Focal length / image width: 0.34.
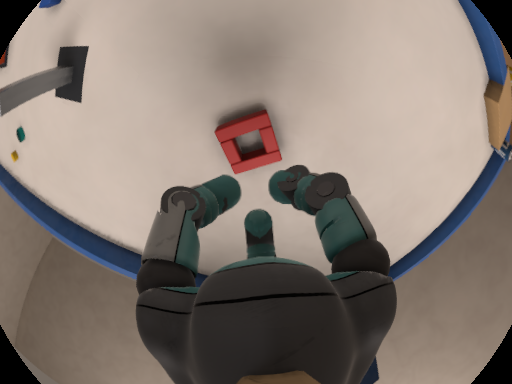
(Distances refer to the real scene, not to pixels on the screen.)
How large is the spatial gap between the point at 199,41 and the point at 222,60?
0.034 m

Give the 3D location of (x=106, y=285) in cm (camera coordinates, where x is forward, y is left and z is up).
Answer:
(246.2, 336.3, -210.3)

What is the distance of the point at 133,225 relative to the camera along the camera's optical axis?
30.2cm

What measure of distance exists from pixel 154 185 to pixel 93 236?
0.344 meters

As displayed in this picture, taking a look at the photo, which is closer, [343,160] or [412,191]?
[343,160]

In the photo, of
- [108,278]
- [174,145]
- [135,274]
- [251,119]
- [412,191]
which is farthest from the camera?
[108,278]

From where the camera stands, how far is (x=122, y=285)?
8.880ft

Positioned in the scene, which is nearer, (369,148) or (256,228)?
(256,228)

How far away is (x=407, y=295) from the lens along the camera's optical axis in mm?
1400

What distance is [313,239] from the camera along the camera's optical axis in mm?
338

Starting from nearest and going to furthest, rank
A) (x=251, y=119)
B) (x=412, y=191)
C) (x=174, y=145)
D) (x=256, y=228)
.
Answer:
1. (x=256, y=228)
2. (x=251, y=119)
3. (x=174, y=145)
4. (x=412, y=191)

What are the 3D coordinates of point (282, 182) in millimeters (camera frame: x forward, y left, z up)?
(103, -16, 6)

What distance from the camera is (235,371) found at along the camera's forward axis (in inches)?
0.73

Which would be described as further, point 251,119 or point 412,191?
point 412,191

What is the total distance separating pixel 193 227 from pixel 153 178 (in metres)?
0.206

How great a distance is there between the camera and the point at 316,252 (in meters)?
0.375

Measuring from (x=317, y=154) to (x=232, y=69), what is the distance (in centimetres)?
14.7

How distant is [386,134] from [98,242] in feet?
2.224

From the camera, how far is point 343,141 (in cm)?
20.2

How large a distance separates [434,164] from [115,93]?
0.556 meters

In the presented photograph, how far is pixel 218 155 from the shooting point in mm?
213

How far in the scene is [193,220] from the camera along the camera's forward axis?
2.92 inches

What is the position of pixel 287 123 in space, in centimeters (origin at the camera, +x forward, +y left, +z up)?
(18.8, -3.6, 7.9)
